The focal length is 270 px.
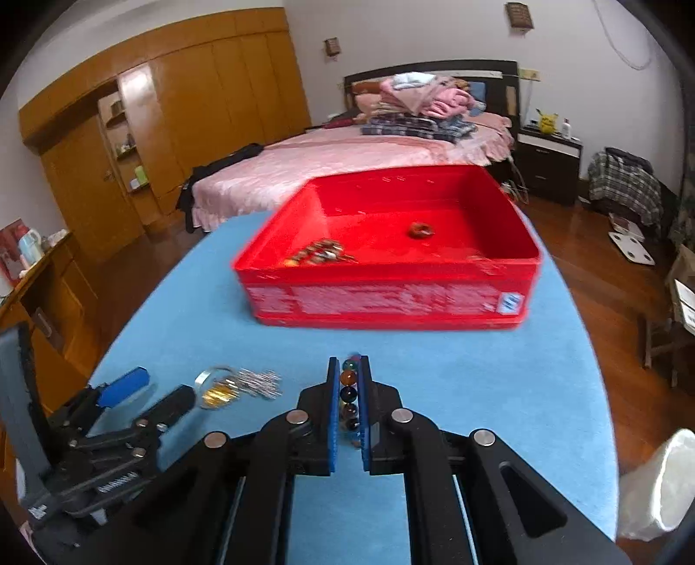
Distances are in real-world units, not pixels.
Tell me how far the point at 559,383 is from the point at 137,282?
8.099ft

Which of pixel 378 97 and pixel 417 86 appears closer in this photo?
pixel 417 86

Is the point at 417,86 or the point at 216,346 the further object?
the point at 417,86

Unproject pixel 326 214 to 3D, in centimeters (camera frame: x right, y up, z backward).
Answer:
(-3.2, 12.8, -39.9)

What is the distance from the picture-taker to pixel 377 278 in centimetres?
18.0

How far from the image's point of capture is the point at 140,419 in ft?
0.349

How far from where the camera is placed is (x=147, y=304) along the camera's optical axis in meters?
0.332

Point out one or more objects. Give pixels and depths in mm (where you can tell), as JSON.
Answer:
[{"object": "red box", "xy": [391, 300], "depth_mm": 192}, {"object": "dark red ring", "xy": [420, 229]}, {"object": "bed", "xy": [348, 161], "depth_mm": 880}, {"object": "beads", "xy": [349, 393], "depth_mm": 116}, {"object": "white bag", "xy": [656, 483]}]

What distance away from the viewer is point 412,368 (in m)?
0.185

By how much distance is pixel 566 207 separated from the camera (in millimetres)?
1300

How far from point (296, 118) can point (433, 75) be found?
106.18 inches

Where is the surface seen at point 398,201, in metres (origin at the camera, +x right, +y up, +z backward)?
(0.073, 0.137, -0.362)

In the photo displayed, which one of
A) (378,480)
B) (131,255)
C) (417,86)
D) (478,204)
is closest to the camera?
(378,480)

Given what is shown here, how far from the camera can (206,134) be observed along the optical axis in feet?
7.680

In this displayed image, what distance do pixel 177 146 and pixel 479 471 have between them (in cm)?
332.7

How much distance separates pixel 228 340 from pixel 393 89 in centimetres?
139.9

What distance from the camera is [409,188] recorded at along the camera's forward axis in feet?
1.133

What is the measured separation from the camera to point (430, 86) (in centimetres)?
93.2
